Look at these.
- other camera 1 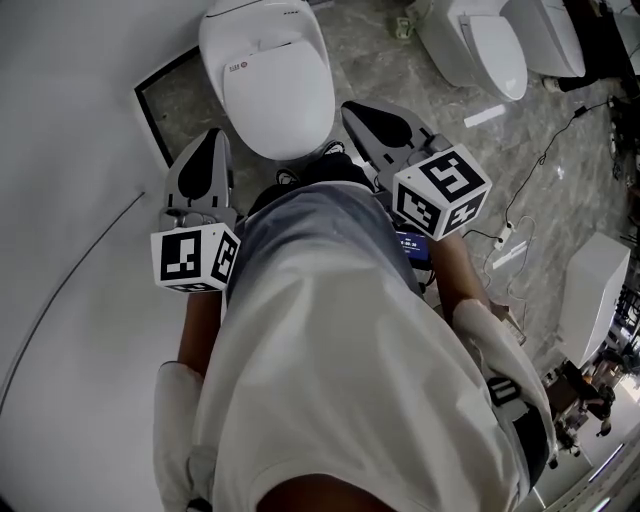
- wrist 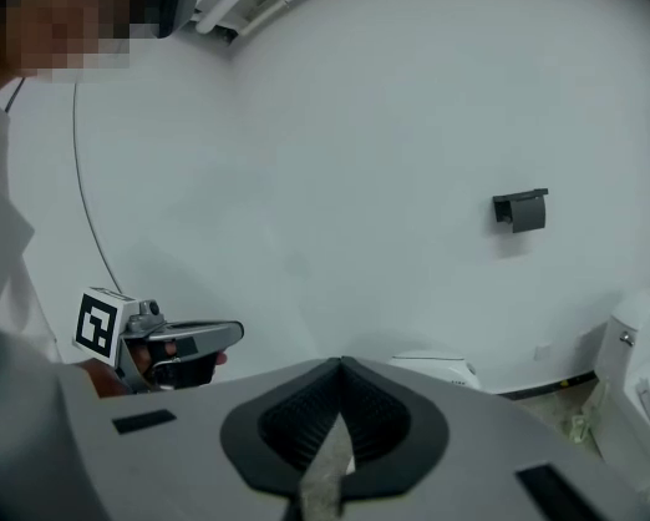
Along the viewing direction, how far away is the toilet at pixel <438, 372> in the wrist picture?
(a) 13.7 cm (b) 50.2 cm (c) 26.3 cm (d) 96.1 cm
(b)
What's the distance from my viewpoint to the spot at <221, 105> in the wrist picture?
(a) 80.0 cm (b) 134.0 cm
(a)
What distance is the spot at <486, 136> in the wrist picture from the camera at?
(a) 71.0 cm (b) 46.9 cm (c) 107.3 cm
(b)
